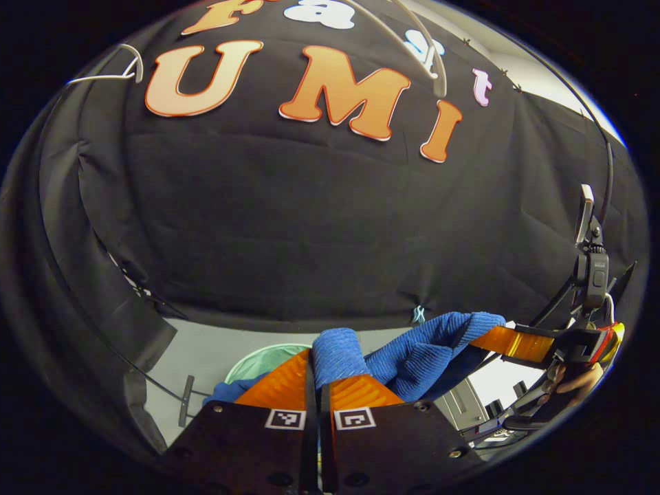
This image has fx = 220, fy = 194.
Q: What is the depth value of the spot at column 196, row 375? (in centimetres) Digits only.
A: 61.9
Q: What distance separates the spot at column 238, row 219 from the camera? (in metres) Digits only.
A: 0.676
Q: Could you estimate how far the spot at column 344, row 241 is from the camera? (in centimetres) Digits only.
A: 78.0
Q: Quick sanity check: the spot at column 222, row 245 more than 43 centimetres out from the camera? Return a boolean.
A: True
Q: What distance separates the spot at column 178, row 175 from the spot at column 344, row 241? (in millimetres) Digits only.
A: 616
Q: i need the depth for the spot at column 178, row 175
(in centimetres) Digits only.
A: 52.0
